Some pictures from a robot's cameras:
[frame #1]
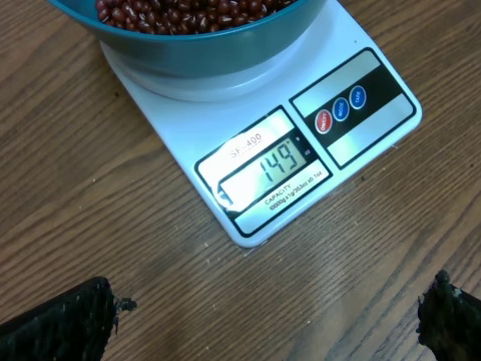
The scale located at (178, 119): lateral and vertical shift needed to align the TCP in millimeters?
60 left and 17 up
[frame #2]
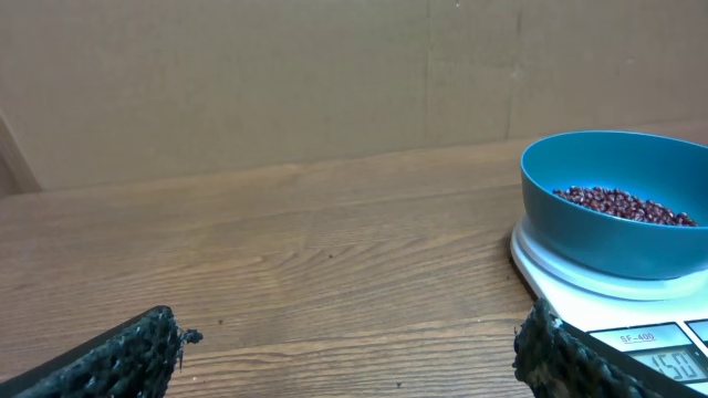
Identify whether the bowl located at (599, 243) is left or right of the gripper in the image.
right
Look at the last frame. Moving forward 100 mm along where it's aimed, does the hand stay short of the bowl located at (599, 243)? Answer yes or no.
Yes.
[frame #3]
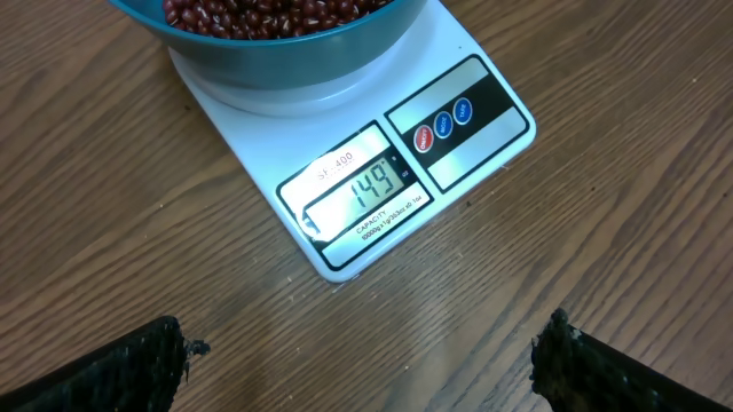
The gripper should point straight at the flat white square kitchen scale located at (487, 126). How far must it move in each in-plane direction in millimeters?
69 right and 20 up
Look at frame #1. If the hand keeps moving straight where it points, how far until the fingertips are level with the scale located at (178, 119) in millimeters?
130
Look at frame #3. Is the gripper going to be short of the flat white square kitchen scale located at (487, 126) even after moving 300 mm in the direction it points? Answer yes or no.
No.
